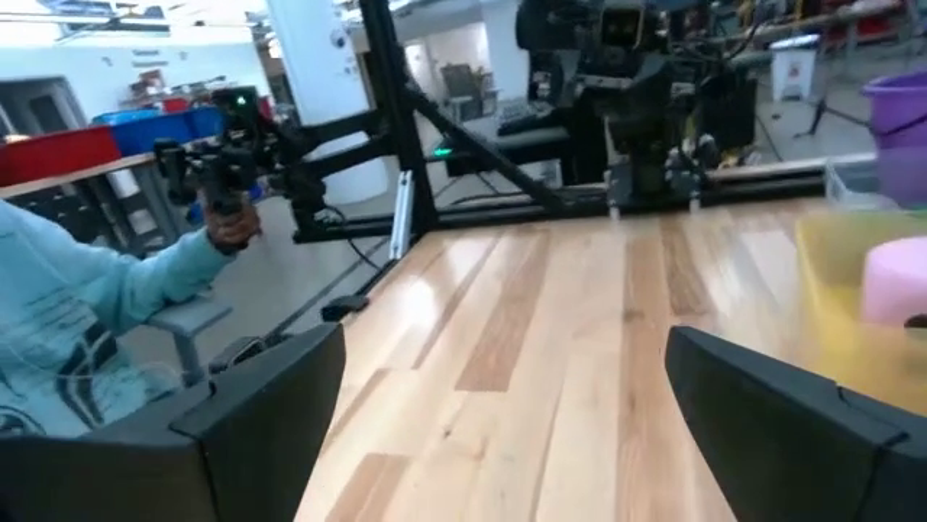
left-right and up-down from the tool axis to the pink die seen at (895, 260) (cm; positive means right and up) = 26, -5
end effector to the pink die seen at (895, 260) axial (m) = 0.18
